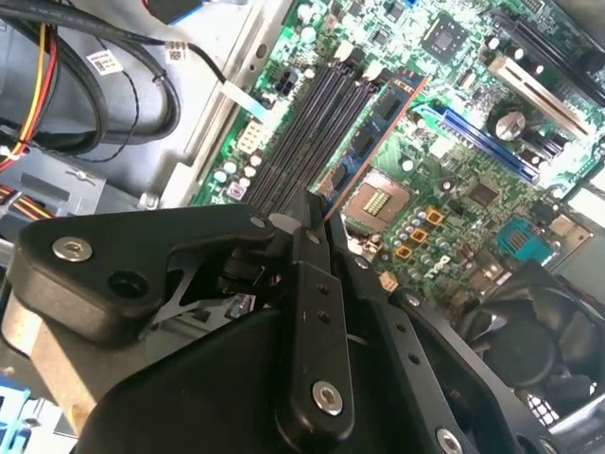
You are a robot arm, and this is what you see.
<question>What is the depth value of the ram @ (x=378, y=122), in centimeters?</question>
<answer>14.1 cm</answer>
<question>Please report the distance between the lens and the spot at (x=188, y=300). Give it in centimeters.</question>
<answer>9.8 cm</answer>
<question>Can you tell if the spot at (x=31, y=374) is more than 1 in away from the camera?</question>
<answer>Yes</answer>
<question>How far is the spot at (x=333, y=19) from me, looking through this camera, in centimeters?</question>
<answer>21.7 cm</answer>
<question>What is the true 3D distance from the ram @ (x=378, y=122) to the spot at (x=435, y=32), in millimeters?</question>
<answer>127 mm</answer>
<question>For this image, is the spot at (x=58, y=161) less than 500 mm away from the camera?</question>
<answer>Yes</answer>
